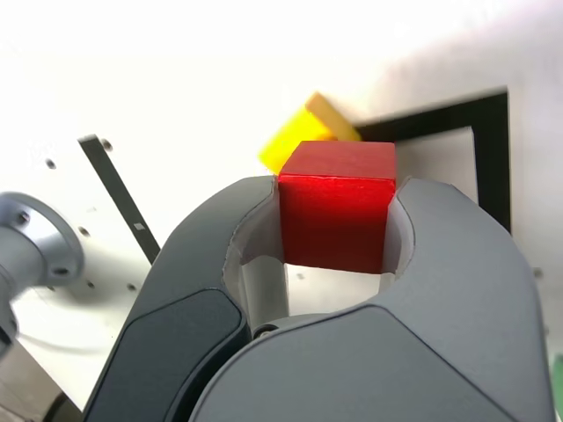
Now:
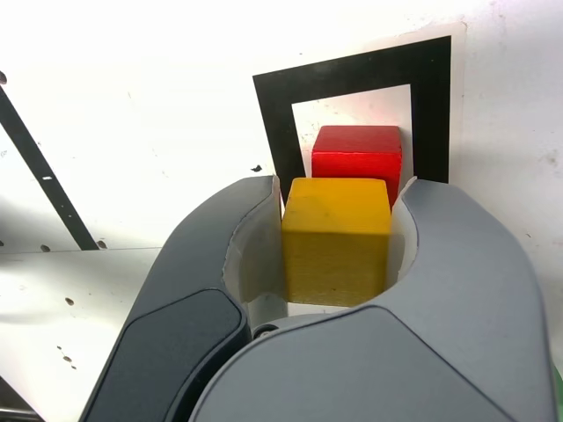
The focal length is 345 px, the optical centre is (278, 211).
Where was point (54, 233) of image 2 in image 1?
[141, 274]
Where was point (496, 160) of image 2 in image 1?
[552, 191]
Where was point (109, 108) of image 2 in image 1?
[200, 166]
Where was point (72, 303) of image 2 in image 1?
hidden
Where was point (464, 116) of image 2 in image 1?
[520, 156]
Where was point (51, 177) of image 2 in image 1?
[143, 226]
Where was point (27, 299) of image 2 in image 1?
[109, 334]
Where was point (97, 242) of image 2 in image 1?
hidden
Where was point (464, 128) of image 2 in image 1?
[520, 166]
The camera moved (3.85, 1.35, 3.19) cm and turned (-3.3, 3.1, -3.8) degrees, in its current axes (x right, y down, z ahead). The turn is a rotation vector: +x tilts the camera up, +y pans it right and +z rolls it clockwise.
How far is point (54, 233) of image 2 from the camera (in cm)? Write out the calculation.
In image 1: (141, 274)
Lens distortion: small
Without the rotation = (141, 274) rotated by (3.3, -3.1, 3.8) degrees = (117, 245)
Disparity in x = 117 − 54 = 63 px
Pixels from centre = 117 − 278 = -161 px
Depth = (focal length × move right − pixels from centre × move ahead) / disparity = (345 × 3.85 − (-161) × 3.19) / 63 = (1328.25 − (-513.59)) / 63 = 1841.84 / 63 = 29.2 cm
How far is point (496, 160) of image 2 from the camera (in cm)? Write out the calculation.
In image 1: (552, 191)
Lens distortion: small
Without the rotation = (552, 191) rotated by (3.3, -3.1, 3.8) degrees = (525, 189)
Disparity in x = 525 − 496 = 29 px
Pixels from centre = 525 − 278 = 247 px
Depth = (focal length × move right − pixels from centre × move ahead) / disparity = (345 × 3.85 − 247 × 3.19) / 29 = (1328.25 − 787.93) / 29 = 540.32 / 29 = 18.6 cm
